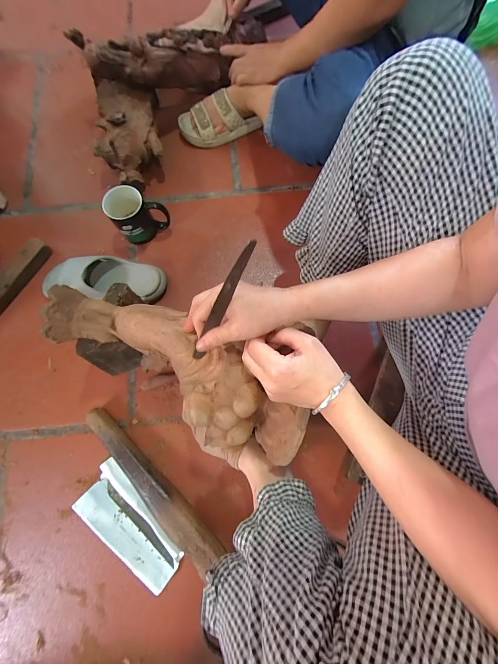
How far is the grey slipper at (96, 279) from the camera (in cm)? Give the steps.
Opposite edges: (45, 276), (167, 283)
Physical size across the line of sight ≈ 25.3 cm
Size in pixels = √((167 - 45)² + (283 - 276)²) = 122 px
Focal length ≈ 280 px
Distance = focal length × physical size / size in pixels = 280 × 25.3 / 122 = 58.1 cm
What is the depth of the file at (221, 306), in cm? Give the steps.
Opposite edges: (250, 240), (197, 359)
Physical size across the line of sight ≈ 14.6 cm
Size in pixels = √((250 - 197)² + (359 - 240)²) = 130 px
Distance = focal length × physical size / size in pixels = 280 × 14.6 / 130 = 31.4 cm
